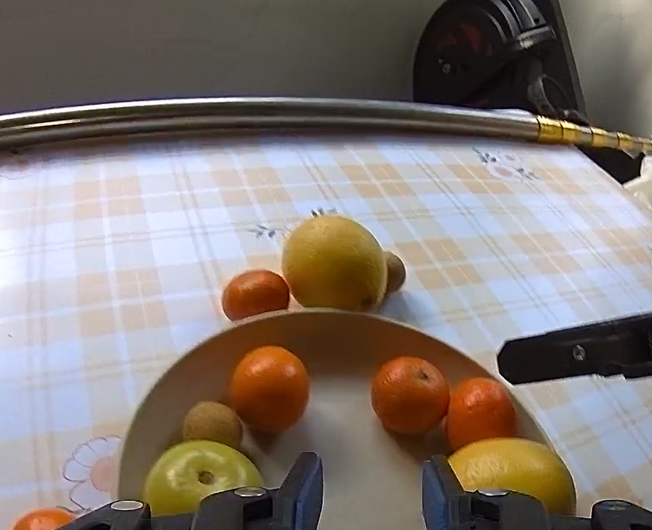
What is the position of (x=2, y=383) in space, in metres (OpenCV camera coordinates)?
(-0.160, 0.053, 0.238)

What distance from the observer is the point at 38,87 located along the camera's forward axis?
124.7cm

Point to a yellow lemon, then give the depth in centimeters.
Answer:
[519,475], 19.2 centimeters

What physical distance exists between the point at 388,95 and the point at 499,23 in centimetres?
52.4

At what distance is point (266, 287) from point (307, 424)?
0.244 feet

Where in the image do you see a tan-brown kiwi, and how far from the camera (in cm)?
(214, 424), 21.8 cm

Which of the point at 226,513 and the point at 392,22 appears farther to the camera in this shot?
the point at 392,22

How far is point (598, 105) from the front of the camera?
4.137ft

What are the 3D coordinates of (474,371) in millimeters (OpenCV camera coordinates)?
(74, 53, 271)

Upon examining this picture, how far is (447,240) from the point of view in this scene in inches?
15.71

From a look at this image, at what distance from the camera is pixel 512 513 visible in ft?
0.289

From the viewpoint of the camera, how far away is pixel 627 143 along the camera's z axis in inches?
25.99

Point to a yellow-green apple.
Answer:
(201, 475)

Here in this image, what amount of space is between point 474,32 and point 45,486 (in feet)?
4.385

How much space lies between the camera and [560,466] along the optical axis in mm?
196

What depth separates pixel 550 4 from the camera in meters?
1.053

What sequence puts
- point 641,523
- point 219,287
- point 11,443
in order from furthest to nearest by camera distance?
1. point 219,287
2. point 11,443
3. point 641,523

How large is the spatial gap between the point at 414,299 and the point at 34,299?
0.225m

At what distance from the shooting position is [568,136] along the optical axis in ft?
1.991

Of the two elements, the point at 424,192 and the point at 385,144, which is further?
the point at 385,144
